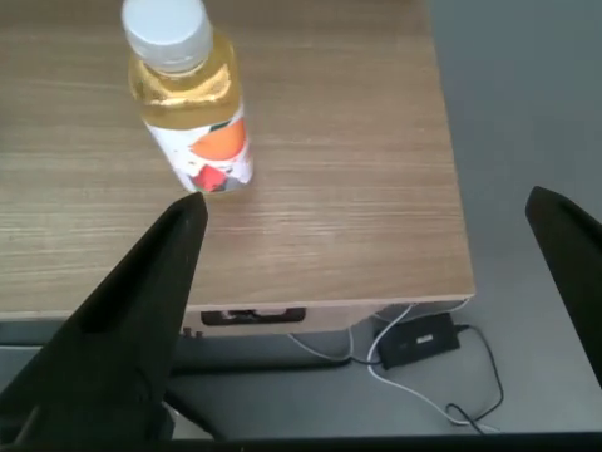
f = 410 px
<question>Estimate the real-world distance between the surface at column 94, row 186 and the surface at column 463, row 386.</question>
<answer>approx. 99.9 centimeters</answer>
<question>I'd like the distance from the camera to the surface at column 425, row 215.</question>
<answer>approx. 38.2 centimeters</answer>
<question>Quick one: depth of the surface at column 463, row 386?</question>
<answer>approx. 102.6 centimeters</answer>
<question>The surface at column 287, row 171 or the surface at column 472, row 118, which one's closer?</question>
<answer>the surface at column 287, row 171</answer>
